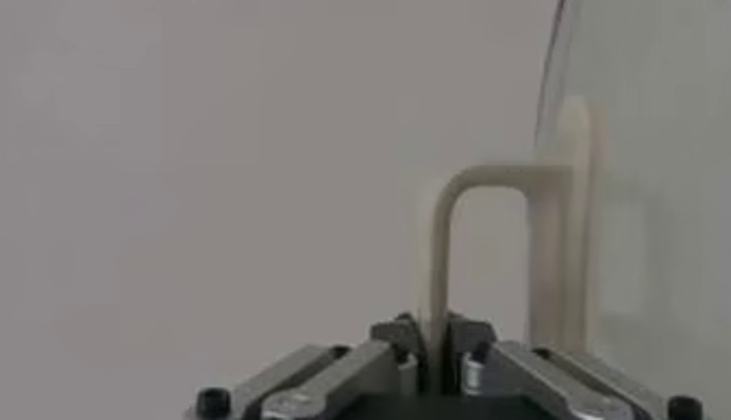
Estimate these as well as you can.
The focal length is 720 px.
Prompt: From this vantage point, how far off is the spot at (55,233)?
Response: The range from the camera to the spot at (55,233) is 62.9 cm.

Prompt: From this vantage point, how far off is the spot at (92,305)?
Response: The range from the camera to the spot at (92,305) is 63.8 cm.

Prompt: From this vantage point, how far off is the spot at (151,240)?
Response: The range from the camera to the spot at (151,240) is 61.4 cm.

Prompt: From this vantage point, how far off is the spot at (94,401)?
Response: The range from the camera to the spot at (94,401) is 65.9 cm.

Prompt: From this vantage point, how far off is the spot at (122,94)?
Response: The range from the camera to the spot at (122,94) is 59.1 cm.

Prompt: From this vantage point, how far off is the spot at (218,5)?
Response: The range from the camera to the spot at (218,5) is 55.9 cm.

